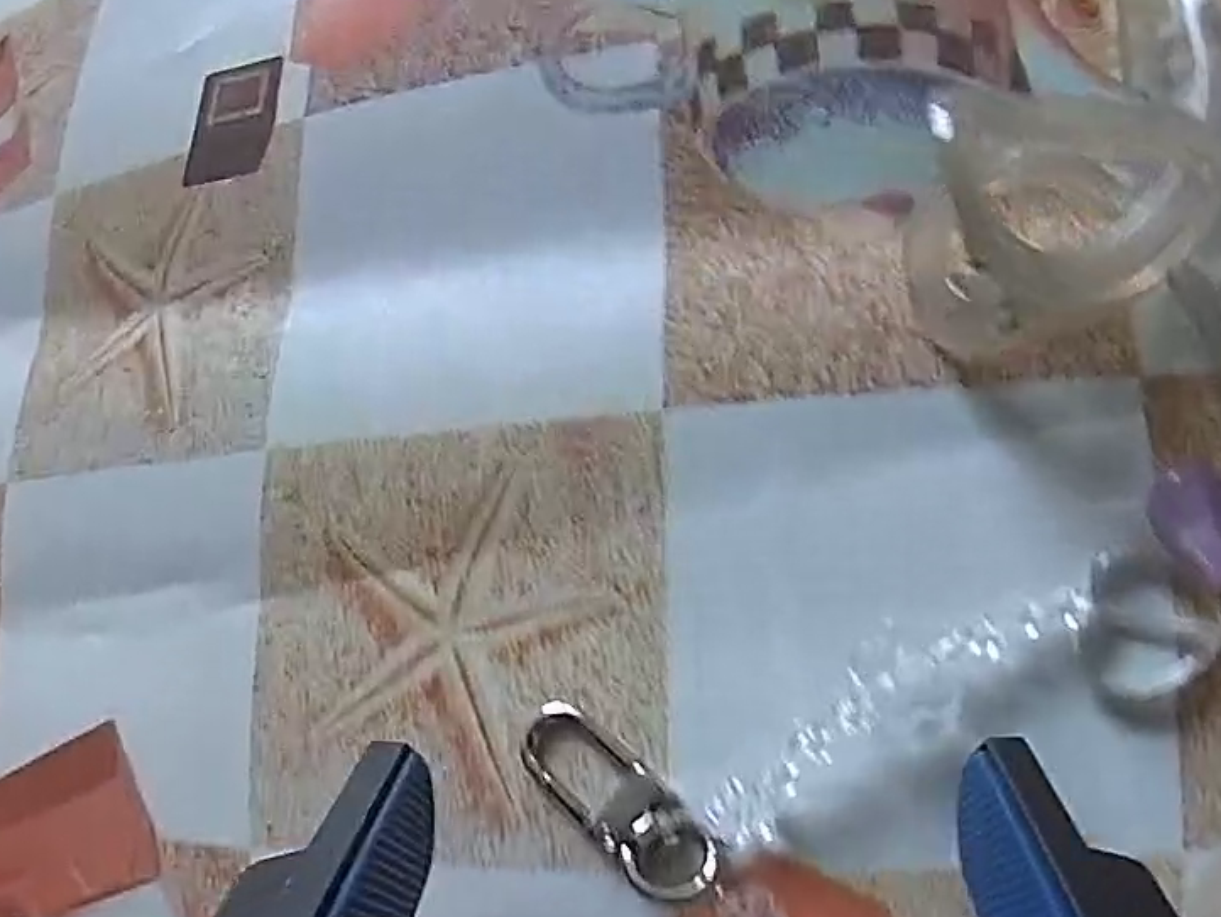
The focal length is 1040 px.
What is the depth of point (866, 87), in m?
0.15
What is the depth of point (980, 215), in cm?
11.3
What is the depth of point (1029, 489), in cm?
13.3
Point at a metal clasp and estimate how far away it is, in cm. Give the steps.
Position in the image: (648, 829)
Endpoints: (537, 715), (706, 894)
Span in pixels = √((706 - 537)² + (894 - 715)²) = 246 px
Real span ≈ 3.3 cm
Depth = focal length × real span / span in pixels = 1040 × 3.3 / 246 = 14.0 cm
